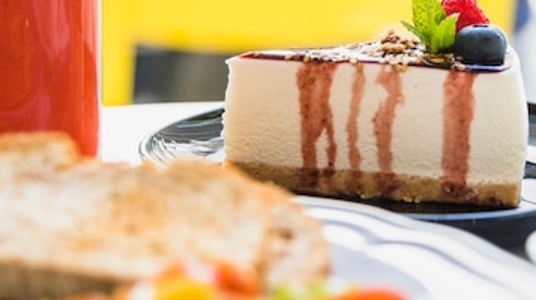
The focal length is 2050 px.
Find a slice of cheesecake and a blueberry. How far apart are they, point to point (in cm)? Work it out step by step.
Slice of cheesecake: pixel (380, 122), depth ≈ 74.7 cm
Blueberry: pixel (481, 45), depth ≈ 73.3 cm
Difference across the image ≈ 4.5 cm
Depth difference = 74.7 - 73.3 = 1.4 cm
Distance = √(difference across the image² + depth difference²) = √(4.5² + 1.4²) = 4.7 cm
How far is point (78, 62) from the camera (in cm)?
69.7
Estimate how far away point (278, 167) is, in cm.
74.6
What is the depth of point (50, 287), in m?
0.54
